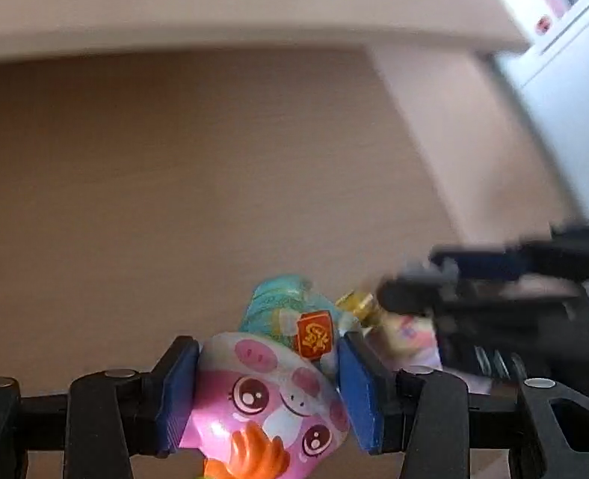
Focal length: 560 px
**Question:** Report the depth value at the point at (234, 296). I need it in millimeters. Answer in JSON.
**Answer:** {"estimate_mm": 320}

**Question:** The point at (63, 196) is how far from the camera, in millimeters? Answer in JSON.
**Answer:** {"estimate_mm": 295}

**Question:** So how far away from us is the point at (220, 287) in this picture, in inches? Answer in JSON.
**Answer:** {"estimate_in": 12.5}

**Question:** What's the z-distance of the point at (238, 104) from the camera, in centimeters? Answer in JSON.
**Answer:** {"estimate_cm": 37.4}

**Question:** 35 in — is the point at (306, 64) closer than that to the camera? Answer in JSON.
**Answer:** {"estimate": true}

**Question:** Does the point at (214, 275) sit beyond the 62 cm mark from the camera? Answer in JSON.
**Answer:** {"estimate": false}

